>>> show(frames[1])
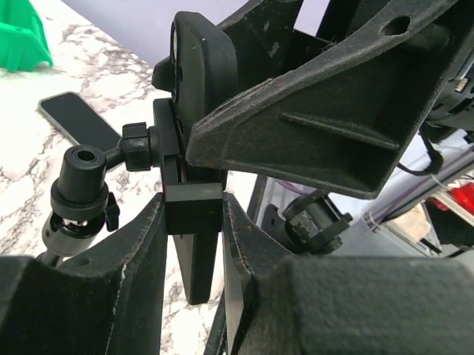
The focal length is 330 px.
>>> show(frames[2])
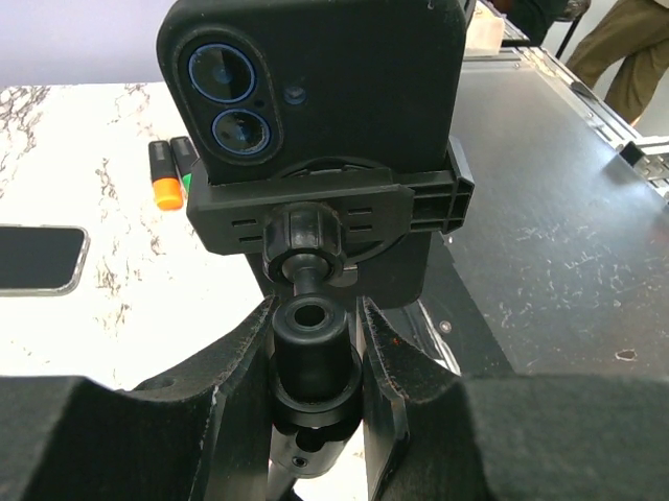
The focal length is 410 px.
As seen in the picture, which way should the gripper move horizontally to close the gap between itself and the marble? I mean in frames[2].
left
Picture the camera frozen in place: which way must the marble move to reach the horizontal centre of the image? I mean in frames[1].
right
